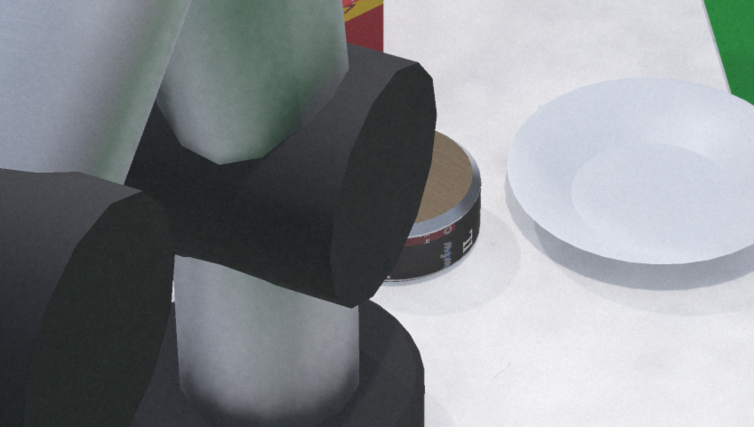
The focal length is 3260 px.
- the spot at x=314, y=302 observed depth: 1.37 m
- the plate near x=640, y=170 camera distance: 1.59 m
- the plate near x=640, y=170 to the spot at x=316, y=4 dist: 0.37 m
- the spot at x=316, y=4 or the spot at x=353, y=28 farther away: The spot at x=353, y=28
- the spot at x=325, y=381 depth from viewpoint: 1.40 m
